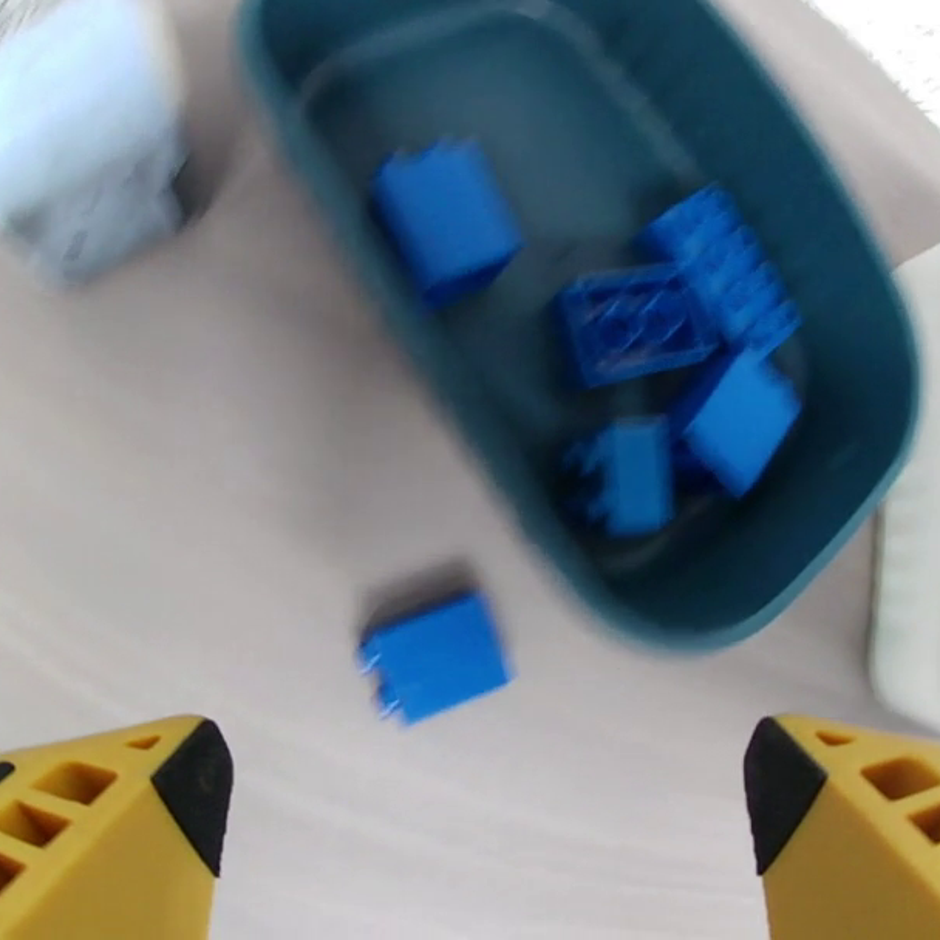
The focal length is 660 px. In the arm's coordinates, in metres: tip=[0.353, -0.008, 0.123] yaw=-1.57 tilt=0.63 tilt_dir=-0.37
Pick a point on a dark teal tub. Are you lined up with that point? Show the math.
Dark teal tub: pixel (756, 594)
Going straight down, the gripper lands at: (381, 653)
Offset right in the image ≈ 0.101 m
Offset up in the image ≈ 0.018 m
Image right, in the arm's axes = (cos(yaw), sin(yaw)) = (cos(-1.57), sin(-1.57)) = (0.001, -1.000)
Image up, in the arm's axes = (-sin(yaw), cos(yaw)) = (1.000, 0.001)
Move = offset right × image right + offset up × image up = 0.101 × (0.001, -1.000) + 0.018 × (1.000, 0.001) = (0.018, -0.101) m
New position = tip + move = (0.353, -0.008) + (0.018, -0.101) = (0.371, -0.109) m
Length of the move = √(0.018² + (-0.101)²) = 0.103 m
Lined up (within 0.02 m)? 0.103 ≥ 0.02, so no
